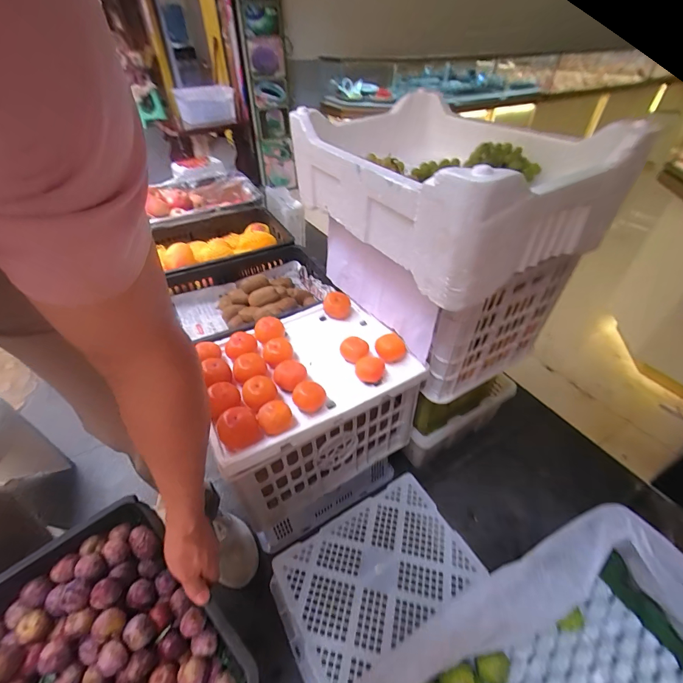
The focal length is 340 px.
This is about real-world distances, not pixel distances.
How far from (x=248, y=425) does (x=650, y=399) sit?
62.12 inches

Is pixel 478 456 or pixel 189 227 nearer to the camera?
pixel 478 456

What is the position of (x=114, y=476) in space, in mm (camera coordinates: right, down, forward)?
(-698, 416, 1054)

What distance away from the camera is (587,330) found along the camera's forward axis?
163.8cm

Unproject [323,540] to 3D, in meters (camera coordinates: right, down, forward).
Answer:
(-0.036, 0.396, 0.682)

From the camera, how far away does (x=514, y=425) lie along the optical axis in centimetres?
108.4

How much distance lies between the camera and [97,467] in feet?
3.476

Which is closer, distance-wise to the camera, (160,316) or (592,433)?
(160,316)

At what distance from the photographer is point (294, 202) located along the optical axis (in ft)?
4.458

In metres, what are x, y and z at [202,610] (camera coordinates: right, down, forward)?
(-0.193, 0.373, 0.476)

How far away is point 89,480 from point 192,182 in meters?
1.294

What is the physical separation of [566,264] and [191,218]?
1264mm

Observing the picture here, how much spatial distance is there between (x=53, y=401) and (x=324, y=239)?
1.811 m

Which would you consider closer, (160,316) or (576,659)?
(160,316)

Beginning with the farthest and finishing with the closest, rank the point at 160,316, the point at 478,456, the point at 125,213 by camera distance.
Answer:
the point at 478,456 → the point at 160,316 → the point at 125,213

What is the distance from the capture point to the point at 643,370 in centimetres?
144.3

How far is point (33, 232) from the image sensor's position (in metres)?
0.175

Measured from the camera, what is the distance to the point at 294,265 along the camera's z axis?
1.114 metres

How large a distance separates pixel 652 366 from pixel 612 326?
260 mm

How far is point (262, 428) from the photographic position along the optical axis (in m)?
0.577

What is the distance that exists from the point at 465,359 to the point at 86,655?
71.3 centimetres

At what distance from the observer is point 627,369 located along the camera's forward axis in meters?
1.467

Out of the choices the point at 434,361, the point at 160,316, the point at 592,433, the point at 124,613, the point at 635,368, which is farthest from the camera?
the point at 635,368
